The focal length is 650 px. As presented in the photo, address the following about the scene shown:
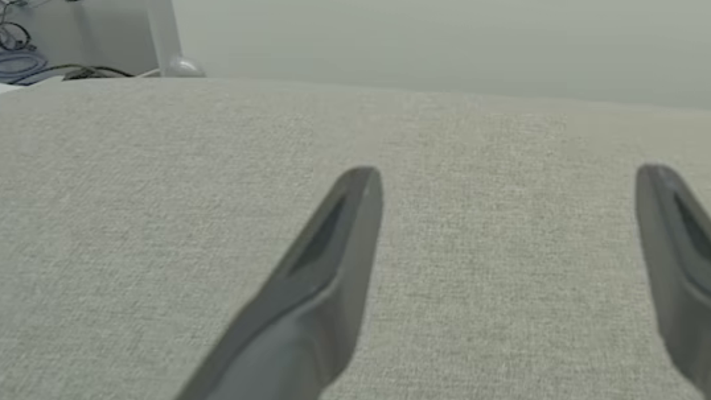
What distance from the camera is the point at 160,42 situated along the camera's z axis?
29.22 inches

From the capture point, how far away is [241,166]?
361mm

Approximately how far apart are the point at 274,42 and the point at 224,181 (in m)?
0.39

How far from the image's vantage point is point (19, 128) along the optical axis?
0.42 meters

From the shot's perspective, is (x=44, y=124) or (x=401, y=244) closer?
(x=401, y=244)

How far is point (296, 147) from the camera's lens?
0.37m

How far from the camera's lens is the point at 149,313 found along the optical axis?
11.07 inches

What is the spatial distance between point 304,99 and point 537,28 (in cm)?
30.6

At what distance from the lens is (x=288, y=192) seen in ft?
1.11

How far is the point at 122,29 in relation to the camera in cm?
148.4

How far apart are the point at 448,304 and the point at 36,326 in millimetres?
162

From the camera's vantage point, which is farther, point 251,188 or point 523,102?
point 523,102

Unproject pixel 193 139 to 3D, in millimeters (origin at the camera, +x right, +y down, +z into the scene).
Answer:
(-91, -36, 390)

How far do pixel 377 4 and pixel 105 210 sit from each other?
39.5cm

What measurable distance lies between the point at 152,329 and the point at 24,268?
0.08 m

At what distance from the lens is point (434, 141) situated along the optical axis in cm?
37.1

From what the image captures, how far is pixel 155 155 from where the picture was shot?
38.0cm

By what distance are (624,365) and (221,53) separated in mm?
596

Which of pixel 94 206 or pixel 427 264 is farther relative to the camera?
pixel 94 206

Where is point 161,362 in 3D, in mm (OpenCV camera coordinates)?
(-70, 60, 261)

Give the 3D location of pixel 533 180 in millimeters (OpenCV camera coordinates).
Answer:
(93, -10, 332)

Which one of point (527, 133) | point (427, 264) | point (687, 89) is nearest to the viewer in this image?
point (427, 264)

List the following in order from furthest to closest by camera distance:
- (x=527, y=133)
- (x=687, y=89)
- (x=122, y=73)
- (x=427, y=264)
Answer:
(x=122, y=73) → (x=687, y=89) → (x=527, y=133) → (x=427, y=264)
